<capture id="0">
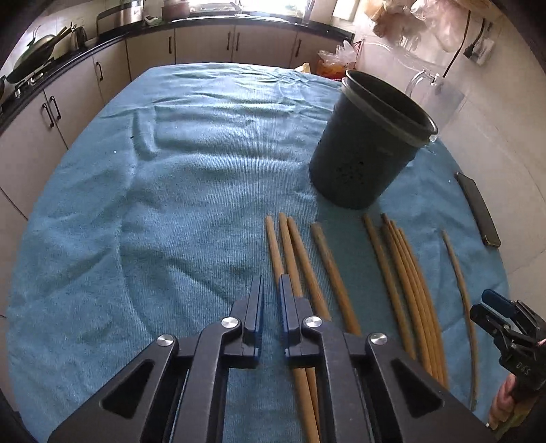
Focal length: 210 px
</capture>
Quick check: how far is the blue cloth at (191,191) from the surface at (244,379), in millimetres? 143 mm
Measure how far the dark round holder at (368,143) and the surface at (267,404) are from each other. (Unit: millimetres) 180 mm
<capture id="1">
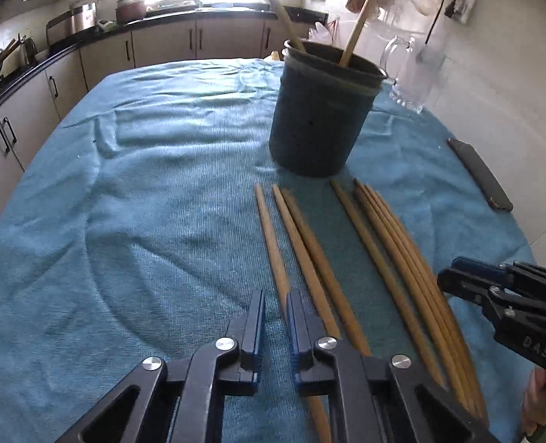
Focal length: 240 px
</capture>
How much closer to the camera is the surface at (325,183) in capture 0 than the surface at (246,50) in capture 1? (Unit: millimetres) 924 mm
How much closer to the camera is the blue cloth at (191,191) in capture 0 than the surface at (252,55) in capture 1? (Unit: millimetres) 975 mm
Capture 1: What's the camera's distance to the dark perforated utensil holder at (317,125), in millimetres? 163 mm
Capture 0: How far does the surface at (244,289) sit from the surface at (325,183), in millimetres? 108 mm
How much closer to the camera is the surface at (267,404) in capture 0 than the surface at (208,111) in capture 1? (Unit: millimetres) 161 mm
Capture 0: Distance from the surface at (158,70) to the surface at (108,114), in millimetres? 190 mm
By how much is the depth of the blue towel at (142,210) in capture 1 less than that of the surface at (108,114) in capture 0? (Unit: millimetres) 44 mm
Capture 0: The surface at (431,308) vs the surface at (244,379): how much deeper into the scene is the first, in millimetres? 37 mm
